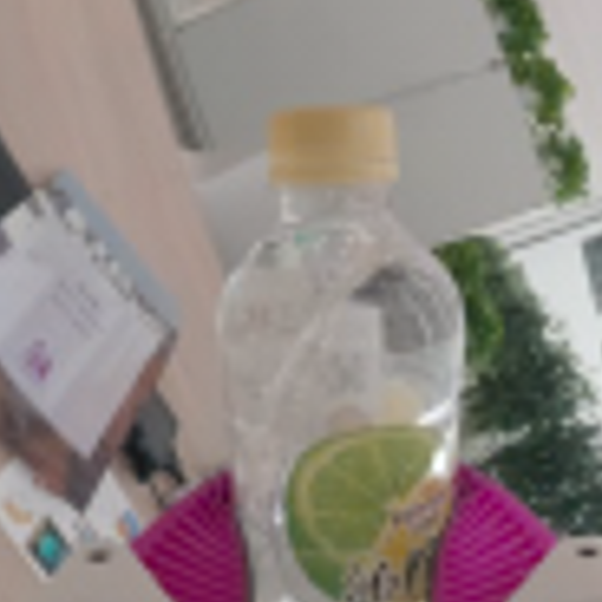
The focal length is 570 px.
**Question:** How much distance separates the camera from the spot at [546, 448]?
A: 358.8 centimeters B: 746.4 centimeters
**Answer:** A

**Question:** camera to the spot at [533, 382] distance pls
A: 1866.9 centimeters B: 3894.9 centimeters C: 894.8 centimeters D: 428.9 centimeters
**Answer:** D

**Question:** What is the Euclidean distance between the spot at [376, 507] and the spot at [546, 448]?
A: 114.7 centimeters B: 397.5 centimeters C: 213.5 centimeters
**Answer:** B

**Question:** ok so the spot at [454, 153] and the spot at [415, 480], which one is further away from the camera in this shot
A: the spot at [415, 480] B: the spot at [454, 153]
**Answer:** B

